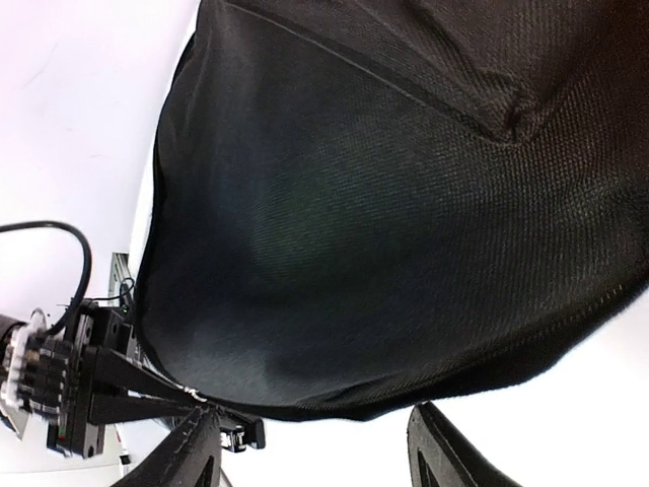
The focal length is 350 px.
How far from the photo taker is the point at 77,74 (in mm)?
514

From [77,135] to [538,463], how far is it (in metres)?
0.804

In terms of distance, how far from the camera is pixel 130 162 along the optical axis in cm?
66.5

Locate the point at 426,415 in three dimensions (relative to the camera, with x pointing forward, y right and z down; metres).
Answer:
(0.081, 0.029, 0.045)

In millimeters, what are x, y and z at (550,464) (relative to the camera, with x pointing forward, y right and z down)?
(120, 113, 106)

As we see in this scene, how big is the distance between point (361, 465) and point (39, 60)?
0.783 m

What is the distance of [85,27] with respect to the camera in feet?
1.578

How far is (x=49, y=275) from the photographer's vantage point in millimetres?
628

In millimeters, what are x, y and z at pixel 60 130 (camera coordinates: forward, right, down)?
(536, -506, -224)

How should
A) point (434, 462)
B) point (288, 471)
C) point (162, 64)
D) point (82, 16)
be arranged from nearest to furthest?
point (434, 462), point (288, 471), point (82, 16), point (162, 64)

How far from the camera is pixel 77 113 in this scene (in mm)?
546

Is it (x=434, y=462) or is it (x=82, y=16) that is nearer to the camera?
(x=434, y=462)

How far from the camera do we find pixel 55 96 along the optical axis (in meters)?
0.501

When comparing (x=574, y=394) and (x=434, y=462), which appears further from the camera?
(x=574, y=394)

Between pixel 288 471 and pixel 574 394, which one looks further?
pixel 288 471

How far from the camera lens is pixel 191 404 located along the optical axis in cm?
18.8

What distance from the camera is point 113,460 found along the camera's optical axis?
1.339 m

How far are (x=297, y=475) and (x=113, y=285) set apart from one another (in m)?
0.699

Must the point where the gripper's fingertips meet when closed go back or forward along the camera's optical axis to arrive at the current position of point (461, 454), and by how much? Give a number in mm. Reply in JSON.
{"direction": "back", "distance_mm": 32}

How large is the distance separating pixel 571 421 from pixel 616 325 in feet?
0.160

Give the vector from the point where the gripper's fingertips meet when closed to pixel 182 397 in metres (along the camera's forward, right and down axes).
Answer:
(0.094, -0.084, 0.041)

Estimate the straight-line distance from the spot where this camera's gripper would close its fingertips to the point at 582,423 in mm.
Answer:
124

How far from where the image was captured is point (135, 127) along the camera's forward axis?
638 mm

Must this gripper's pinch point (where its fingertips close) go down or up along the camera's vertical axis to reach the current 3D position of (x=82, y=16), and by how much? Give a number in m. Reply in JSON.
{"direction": "up", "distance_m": 0.487}

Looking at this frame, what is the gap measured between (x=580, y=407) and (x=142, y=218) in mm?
729

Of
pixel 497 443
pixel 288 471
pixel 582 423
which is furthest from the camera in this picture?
pixel 288 471

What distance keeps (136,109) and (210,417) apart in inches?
28.17
